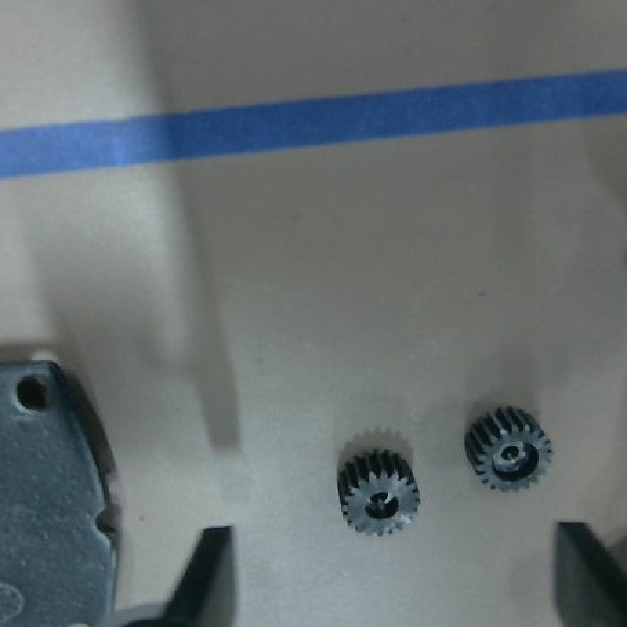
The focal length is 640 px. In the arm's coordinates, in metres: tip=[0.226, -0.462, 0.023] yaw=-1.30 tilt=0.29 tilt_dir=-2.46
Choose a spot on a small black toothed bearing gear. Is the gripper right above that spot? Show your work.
Small black toothed bearing gear: at (508, 448)
Where the gripper would land: (381, 511)
Error right in the image ≈ 0.035 m
Error up in the image ≈ 0.016 m
Image right, in the arm's axes = (cos(yaw), sin(yaw)) = (cos(-1.30), sin(-1.30)) = (0.267, -0.964)
Image up, in the arm's axes = (-sin(yaw), cos(yaw)) = (0.964, 0.267)
Move = error right * image right + error up * image up = 0.035 * (0.267, -0.964) + 0.016 * (0.964, 0.267) = (0.025, -0.029) m
New position = tip + move = (0.226, -0.462) + (0.025, -0.029) = (0.251, -0.491) m
Length of the move = sqrt(0.025^2 + (-0.029)^2) = 0.038 m
Lined up (within 0.02 m)? 0.038 >= 0.02, so no
